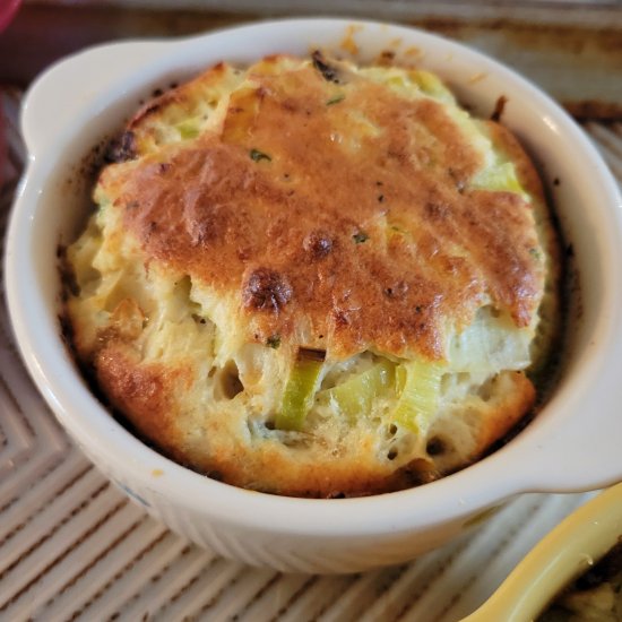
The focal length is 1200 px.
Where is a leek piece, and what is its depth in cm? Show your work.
Location: (299, 394)
Edges: (285, 429), (311, 359)
Size in pixels = √((311 - 285)² + (429 - 359)²) = 75 px
True size ≈ 1.4 cm
Depth = focal length × true size / size in pixels = 1200 × 1.4 / 75 = 22.4 cm
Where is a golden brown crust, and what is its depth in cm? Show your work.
Location: (319, 275)
Edges: (71, 251), (553, 305)
Size in pixels = √((553 - 71)² + (305 - 251)²) = 485 px
True size ≈ 9.8 cm
Depth = focal length × true size / size in pixels = 1200 × 9.8 / 485 = 24.2 cm
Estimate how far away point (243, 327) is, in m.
0.23
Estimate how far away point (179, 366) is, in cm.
23.7
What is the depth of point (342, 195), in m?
0.25
